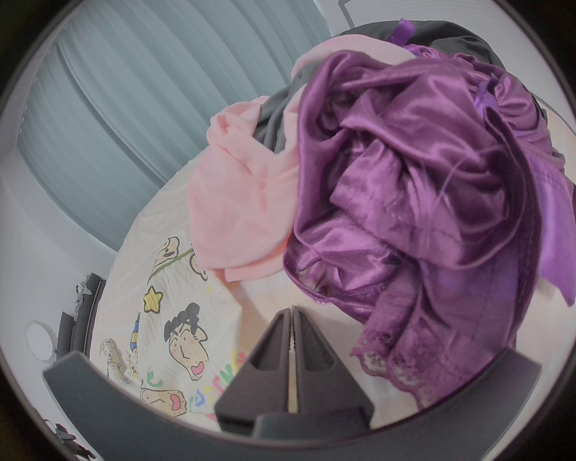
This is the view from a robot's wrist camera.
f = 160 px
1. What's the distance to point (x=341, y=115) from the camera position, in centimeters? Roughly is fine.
About 5 cm from the camera.
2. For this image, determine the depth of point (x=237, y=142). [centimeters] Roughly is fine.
Looks like 10 cm.
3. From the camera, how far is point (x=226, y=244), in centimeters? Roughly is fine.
10 cm or so.
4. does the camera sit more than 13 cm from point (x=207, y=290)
No.
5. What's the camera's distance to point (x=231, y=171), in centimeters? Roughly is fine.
10 cm, roughly.
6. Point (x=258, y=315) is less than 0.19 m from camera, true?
Yes.
